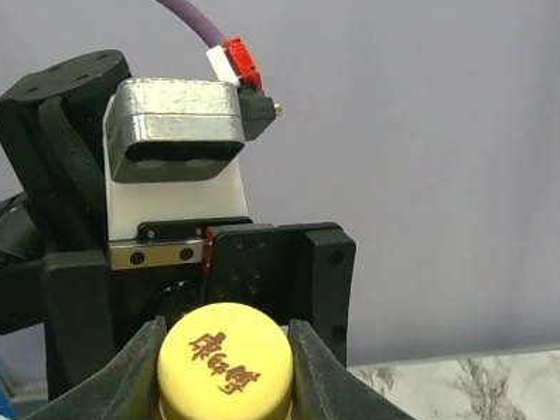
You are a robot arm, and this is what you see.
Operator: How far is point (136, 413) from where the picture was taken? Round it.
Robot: 10 centimeters
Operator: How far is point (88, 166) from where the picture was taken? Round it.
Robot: 25 centimeters
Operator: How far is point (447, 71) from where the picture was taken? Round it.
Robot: 59 centimeters
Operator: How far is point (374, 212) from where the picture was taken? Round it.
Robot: 68 centimeters
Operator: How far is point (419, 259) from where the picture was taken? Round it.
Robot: 72 centimeters
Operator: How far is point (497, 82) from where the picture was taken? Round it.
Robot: 60 centimeters
